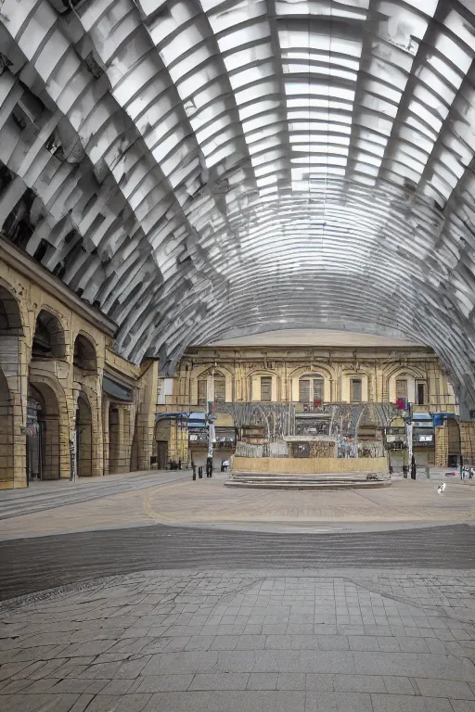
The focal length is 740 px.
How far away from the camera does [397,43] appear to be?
2531 centimetres

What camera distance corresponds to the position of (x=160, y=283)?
141ft

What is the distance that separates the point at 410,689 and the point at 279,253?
50.5 meters

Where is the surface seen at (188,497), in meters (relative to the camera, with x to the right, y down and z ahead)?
(-1.45, 4.20, 21.95)

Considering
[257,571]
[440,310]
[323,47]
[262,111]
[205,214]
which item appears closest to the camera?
[257,571]

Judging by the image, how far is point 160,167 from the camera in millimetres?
31250

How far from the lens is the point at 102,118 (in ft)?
83.7

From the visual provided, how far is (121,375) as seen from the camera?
45656 millimetres

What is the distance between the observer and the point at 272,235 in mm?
49812

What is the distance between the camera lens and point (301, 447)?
56.3 m

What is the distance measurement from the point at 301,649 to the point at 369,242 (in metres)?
44.9

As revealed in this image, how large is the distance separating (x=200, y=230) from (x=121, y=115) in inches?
596

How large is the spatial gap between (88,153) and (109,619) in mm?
22410

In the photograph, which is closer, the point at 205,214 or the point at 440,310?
the point at 205,214

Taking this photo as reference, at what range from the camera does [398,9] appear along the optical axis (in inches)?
928

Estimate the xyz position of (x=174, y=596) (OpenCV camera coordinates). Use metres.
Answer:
(-0.62, 2.38, 7.31)

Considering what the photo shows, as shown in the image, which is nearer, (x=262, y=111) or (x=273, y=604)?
(x=273, y=604)

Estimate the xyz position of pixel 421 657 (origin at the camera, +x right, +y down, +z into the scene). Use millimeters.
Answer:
(1310, 2147, 5254)

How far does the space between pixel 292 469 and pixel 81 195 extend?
1441 cm

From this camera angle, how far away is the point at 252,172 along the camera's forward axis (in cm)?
3841

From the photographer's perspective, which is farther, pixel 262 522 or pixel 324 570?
pixel 262 522

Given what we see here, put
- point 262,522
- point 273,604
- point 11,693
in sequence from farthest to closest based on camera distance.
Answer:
point 262,522 → point 273,604 → point 11,693

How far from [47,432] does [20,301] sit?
337 inches
